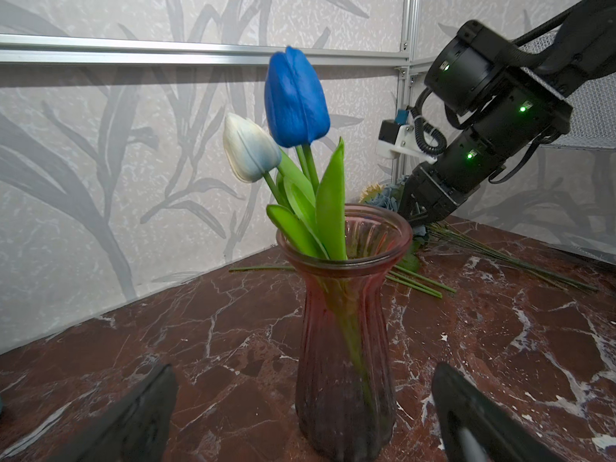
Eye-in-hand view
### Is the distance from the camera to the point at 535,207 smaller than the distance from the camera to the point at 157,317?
nope

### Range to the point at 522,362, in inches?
Depth: 13.2 inches.

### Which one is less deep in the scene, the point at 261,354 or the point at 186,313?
It's the point at 261,354.

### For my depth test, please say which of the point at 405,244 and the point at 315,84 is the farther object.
the point at 405,244

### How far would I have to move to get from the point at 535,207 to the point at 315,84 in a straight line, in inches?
About 29.4 inches.

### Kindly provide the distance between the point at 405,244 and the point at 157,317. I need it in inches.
roughly 17.6 inches

